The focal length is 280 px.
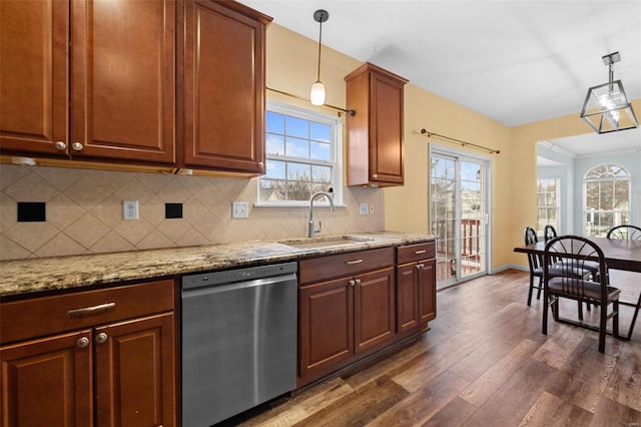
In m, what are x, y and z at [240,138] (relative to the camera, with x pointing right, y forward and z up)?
(-0.53, 1.85, 0.49)

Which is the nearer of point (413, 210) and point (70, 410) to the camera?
point (70, 410)

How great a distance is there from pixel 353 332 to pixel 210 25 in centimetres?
224

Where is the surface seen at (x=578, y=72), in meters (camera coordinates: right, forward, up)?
(2.98, 3.23, 1.63)

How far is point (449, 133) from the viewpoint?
4113mm

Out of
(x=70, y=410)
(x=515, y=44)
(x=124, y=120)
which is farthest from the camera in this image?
(x=515, y=44)

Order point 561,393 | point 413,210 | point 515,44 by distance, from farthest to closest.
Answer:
point 413,210 > point 515,44 > point 561,393

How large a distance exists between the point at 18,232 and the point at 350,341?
6.79 ft

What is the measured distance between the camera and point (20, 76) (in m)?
1.24

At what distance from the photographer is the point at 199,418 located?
1402mm

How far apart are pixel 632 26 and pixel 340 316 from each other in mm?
3501

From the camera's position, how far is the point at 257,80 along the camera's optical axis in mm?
1908

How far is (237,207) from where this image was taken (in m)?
2.20

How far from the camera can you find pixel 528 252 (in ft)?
9.59

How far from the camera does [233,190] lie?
219cm

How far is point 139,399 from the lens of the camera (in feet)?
4.12

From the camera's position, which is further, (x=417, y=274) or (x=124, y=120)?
(x=417, y=274)

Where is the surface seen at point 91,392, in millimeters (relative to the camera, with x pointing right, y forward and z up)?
(-949, 1157, -741)

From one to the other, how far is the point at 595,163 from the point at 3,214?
34.2 feet

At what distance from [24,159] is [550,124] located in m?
6.47

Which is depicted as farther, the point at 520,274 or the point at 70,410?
the point at 520,274

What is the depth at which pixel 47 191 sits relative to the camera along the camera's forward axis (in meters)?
1.57

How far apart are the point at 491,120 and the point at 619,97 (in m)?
2.33
